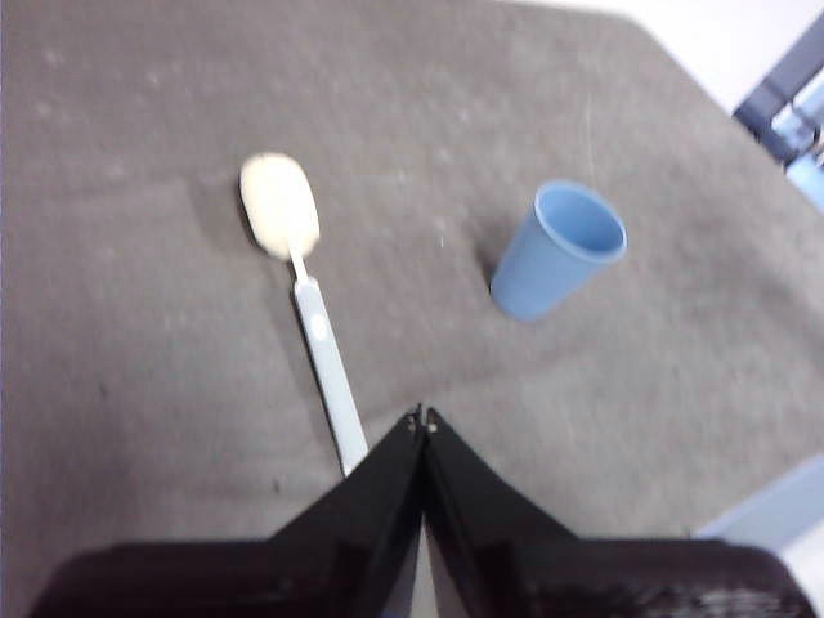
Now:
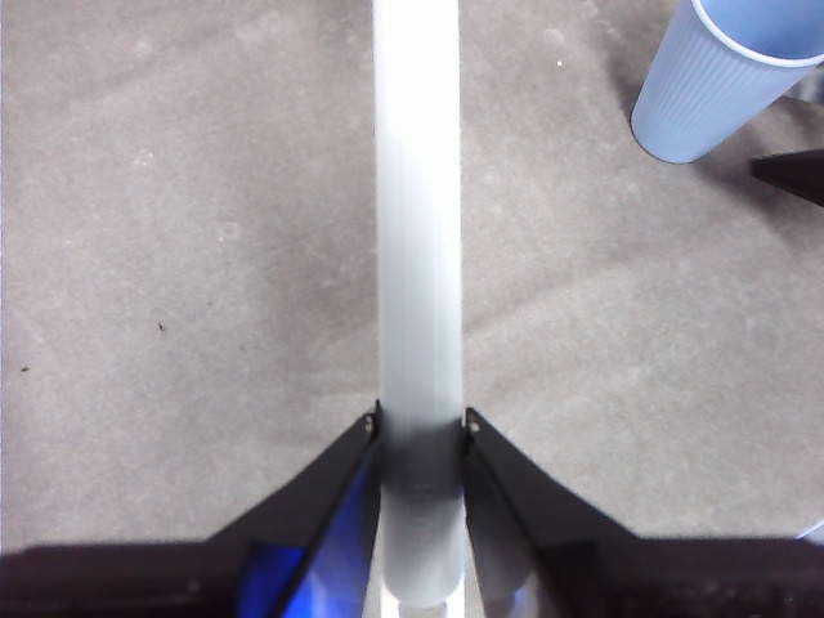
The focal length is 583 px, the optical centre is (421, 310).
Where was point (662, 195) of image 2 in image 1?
[511, 339]
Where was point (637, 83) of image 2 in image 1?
[494, 263]
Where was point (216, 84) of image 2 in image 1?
[179, 210]
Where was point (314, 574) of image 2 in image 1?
on the gripper
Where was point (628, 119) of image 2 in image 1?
[488, 286]
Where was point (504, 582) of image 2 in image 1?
on the gripper
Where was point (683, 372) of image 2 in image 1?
[528, 465]
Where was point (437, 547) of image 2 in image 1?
moved
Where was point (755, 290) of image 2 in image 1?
[574, 411]
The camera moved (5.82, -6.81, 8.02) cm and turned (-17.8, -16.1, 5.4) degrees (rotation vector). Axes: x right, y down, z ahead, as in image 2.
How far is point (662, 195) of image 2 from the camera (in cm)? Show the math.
In image 1: (511, 339)
Lens distortion: small
Corrected for the turn = (511, 339) rotated by (17.8, 16.1, -5.4) degrees = (693, 129)
Parallax in y = 129 - 195 = -66 px
Pixels from centre = 129 - 310 = -181 px
Depth = (focal length * move down - pixels from centre * move ahead) / parallax = (583 * (-6.81) - (-181) * 8.02) / (-66) = (-3970.23 - (-1451.62)) / (-66) = -2518.61 / (-66) = 38.2 cm
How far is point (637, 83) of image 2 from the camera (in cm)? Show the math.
In image 1: (494, 263)
Lens distortion: small
Corrected for the turn = (494, 263) rotated by (17.8, 16.1, -5.4) degrees = (671, 39)
Parallax in y = 39 - 83 = -44 px
Pixels from centre = 39 - 310 = -271 px
Depth = (focal length * move down - pixels from centre * move ahead) / parallax = (583 * (-6.81) - (-271) * 8.02) / (-44) = (-3970.23 - (-2173.42)) / (-44) = -1796.81 / (-44) = 40.8 cm
